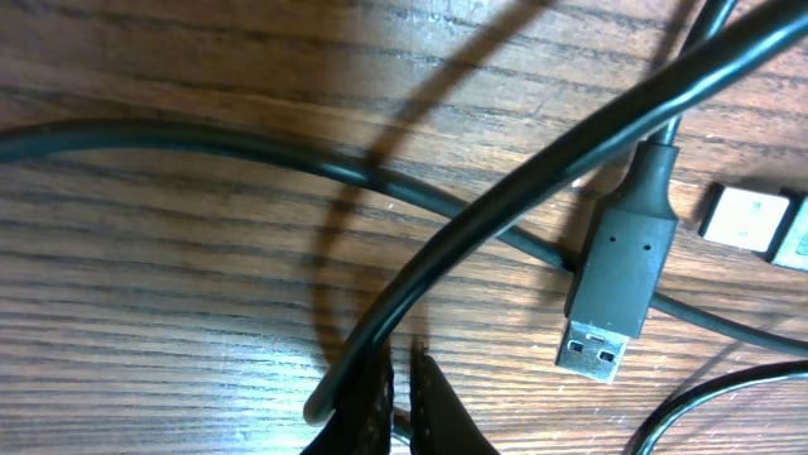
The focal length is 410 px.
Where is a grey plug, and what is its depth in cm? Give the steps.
Position in the image: (616, 273)
Edges: (585, 246), (660, 271)
Apparent span = √((660 − 585)² + (271 − 246)²) = 79 px
True span ≈ 1.6 cm
Distance from the camera = focal length × true span / apparent span = 410 × 1.6 / 79 = 8.3 cm
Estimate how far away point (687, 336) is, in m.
0.115
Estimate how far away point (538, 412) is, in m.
0.118
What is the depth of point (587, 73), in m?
0.070
